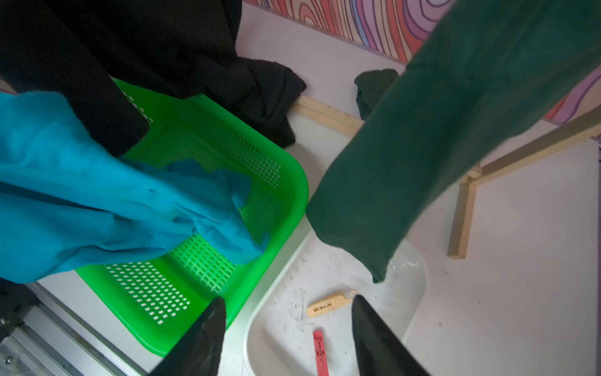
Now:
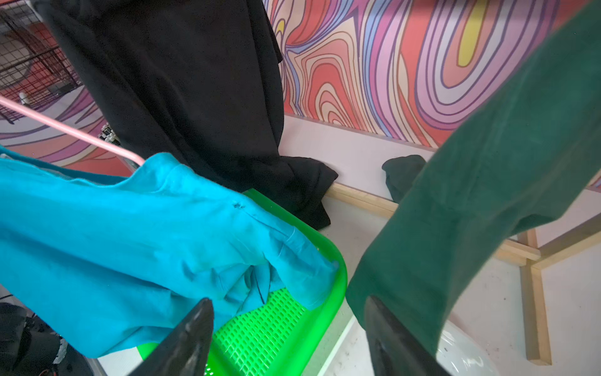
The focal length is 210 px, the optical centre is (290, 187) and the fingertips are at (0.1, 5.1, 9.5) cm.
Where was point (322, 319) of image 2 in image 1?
[282, 233]
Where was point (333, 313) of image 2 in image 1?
[292, 227]
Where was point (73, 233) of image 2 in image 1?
out of view
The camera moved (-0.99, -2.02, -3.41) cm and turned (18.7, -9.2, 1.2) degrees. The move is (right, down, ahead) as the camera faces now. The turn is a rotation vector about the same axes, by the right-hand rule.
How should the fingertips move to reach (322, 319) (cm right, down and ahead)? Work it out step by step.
Match in image 1: (282, 233)
Lens distortion: small
Without the rotation = (282, 233) rotated by (-18.7, 9.2, -1.2) degrees = (319, 314)
Disparity in y = 314 - 319 = -5 px, too small to triangulate
Depth: about 27.6 cm
Right of the camera: about 4.3 cm
Down from the camera: about 16.2 cm
Offset = (right, down, depth) - fingertips = (4.3, 16.2, 27.6) - (0.1, 5.1, 9.5) = (4.2, 11.1, 18.1) cm
Between the fingers? no
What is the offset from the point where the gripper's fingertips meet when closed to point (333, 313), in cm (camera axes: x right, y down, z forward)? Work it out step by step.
Match in image 1: (292, 227)
Lens distortion: small
Without the rotation = (292, 227) rotated by (-18.7, 9.2, -1.2) degrees = (331, 307)
Disparity in y = 307 - 313 = -6 px, too small to triangulate
Depth: about 28.0 cm
Right of the camera: about 5.8 cm
Down from the camera: about 15.6 cm
Offset = (right, down, depth) - fingertips = (5.8, 15.6, 28.0) - (0.1, 5.1, 9.5) = (5.7, 10.5, 18.5) cm
Between the fingers? no
